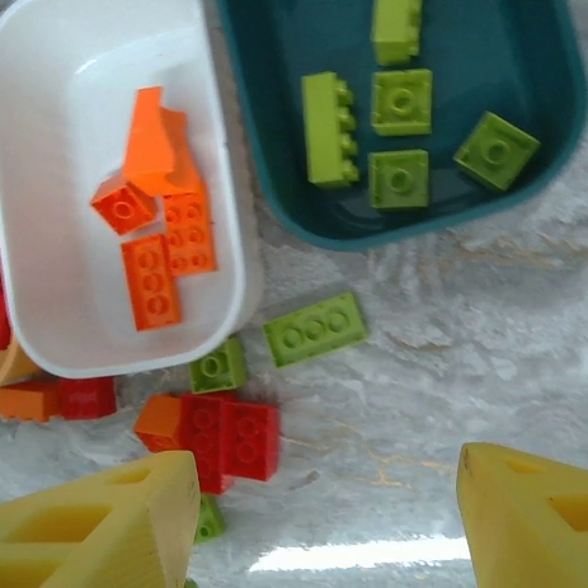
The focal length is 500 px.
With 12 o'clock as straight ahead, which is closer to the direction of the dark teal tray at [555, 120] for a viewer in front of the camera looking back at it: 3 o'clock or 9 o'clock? 9 o'clock
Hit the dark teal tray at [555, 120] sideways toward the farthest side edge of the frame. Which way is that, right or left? left
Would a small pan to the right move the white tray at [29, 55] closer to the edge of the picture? yes
